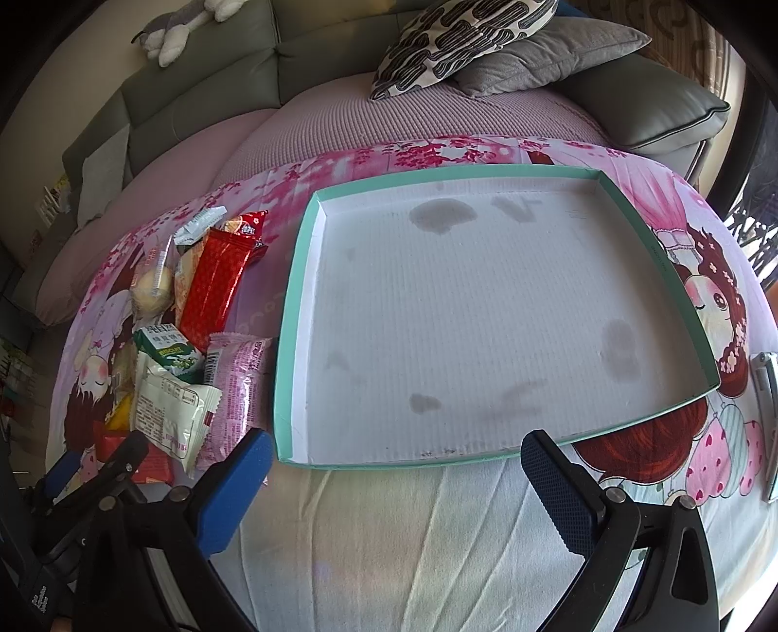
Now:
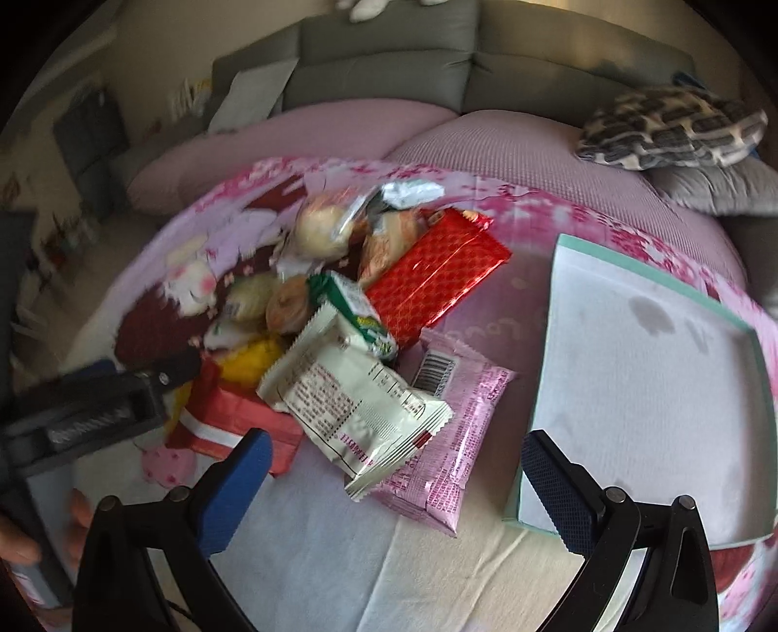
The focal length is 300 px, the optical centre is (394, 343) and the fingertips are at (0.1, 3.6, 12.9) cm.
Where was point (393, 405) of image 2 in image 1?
[178, 402]
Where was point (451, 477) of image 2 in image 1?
[236, 439]
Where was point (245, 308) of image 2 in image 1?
[121, 376]
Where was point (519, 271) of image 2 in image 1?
[290, 244]
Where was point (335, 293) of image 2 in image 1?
[145, 341]
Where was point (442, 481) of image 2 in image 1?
[230, 445]
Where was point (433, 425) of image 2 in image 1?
[211, 406]
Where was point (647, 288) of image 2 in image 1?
[432, 190]
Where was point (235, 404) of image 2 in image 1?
[117, 443]
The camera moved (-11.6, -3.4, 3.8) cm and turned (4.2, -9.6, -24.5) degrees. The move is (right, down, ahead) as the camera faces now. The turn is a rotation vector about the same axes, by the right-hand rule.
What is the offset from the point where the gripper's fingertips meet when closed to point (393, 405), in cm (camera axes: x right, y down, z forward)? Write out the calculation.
Match in image 1: (178, 402)
Lens distortion: too large to triangulate
Depth by eye ≈ 13.4 cm
Right of the camera = (x - centre x) * depth / focal length = (393 - 394) * 13.4 / 300 = 0.0 cm
Down from the camera = (y - centre y) * depth / focal length = (405 - 343) * 13.4 / 300 = 2.8 cm
Offset = (right, down, depth) - fingertips = (0.0, 2.8, 13.4) - (0.1, 3.6, 12.9) = (-0.1, -0.8, 0.5) cm
Between the fingers? maybe
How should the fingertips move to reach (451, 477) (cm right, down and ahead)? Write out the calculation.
Match in image 1: (236, 439)
Lens distortion: too large to triangulate
Depth by eye ≈ 13.3 cm
Right of the camera ≈ 2.8 cm
Down from the camera ≈ 6.5 cm
Offset = (right, down, depth) - fingertips = (2.8, 6.5, 13.3) - (0.1, 3.6, 12.9) = (2.7, 2.9, 0.4) cm
Between the fingers? no
